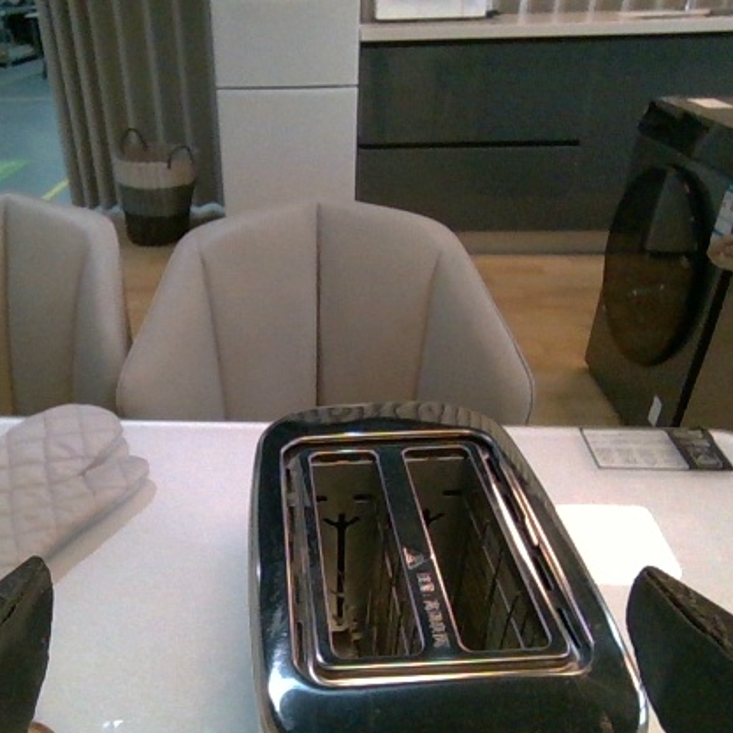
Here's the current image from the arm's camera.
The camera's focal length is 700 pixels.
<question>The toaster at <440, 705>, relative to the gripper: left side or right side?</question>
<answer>right</answer>
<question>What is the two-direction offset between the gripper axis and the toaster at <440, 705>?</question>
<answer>right: 5.2 cm, down: 15.2 cm</answer>
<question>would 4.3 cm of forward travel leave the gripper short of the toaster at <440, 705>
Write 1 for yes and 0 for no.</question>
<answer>1</answer>
